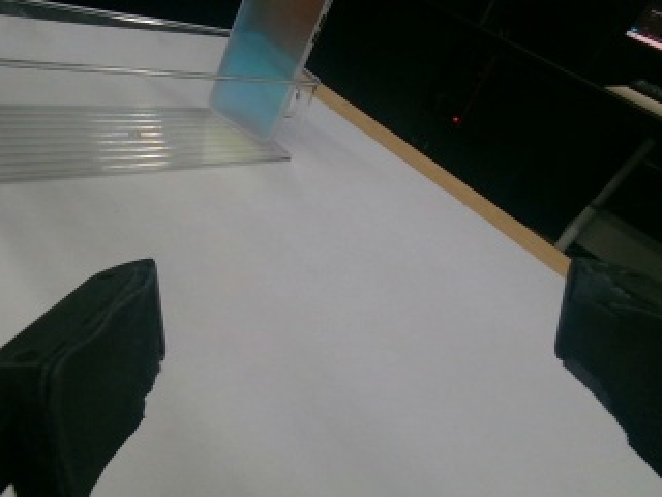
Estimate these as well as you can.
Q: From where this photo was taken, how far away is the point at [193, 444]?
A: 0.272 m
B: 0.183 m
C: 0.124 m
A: B
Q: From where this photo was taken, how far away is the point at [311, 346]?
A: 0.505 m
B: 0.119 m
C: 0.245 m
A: C
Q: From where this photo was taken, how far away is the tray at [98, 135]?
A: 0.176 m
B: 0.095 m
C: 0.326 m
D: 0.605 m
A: C
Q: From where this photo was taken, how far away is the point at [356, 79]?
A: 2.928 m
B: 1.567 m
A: B
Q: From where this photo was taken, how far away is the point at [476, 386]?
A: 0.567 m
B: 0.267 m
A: B
